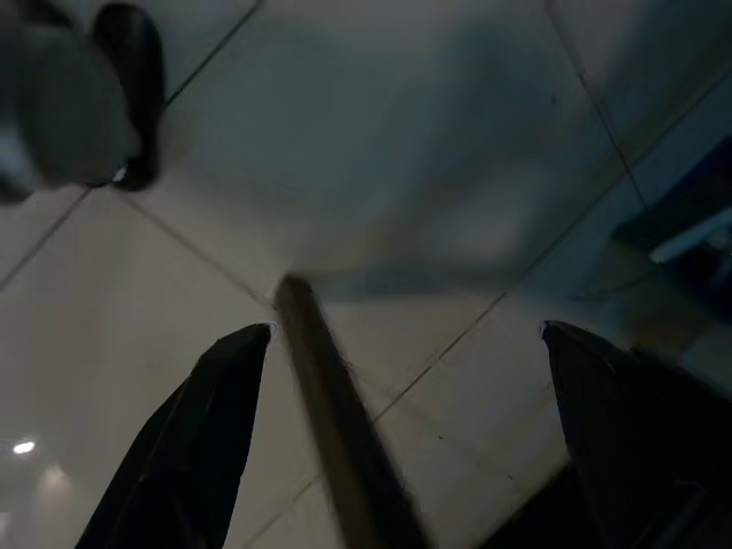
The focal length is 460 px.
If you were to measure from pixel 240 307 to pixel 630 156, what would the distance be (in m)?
0.77

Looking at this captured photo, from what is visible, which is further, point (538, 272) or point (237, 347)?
point (538, 272)

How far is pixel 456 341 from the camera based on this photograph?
919mm

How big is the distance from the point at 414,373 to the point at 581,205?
45.9 cm

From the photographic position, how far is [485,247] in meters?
0.88

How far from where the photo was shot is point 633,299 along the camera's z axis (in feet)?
3.19

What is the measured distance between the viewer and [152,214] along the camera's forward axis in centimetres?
67.0

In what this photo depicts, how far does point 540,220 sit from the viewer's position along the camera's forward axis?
2.902ft

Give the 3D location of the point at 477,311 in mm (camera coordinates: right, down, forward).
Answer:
(217, 84, 910)

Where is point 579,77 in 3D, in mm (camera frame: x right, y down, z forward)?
(371, -334, 805)

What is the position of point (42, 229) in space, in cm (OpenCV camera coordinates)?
(-45.0, -5.5, 64.1)

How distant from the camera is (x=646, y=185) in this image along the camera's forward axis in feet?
2.96

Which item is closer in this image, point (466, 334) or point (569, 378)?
point (569, 378)

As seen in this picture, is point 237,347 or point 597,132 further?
point 597,132

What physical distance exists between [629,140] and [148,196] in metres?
0.84

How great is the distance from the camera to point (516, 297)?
923mm

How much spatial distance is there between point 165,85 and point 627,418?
0.65 meters

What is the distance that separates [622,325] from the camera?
3.254 feet

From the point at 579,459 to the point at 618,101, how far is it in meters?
0.92

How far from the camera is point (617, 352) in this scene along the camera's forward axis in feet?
0.28

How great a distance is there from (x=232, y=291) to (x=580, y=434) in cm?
71.8
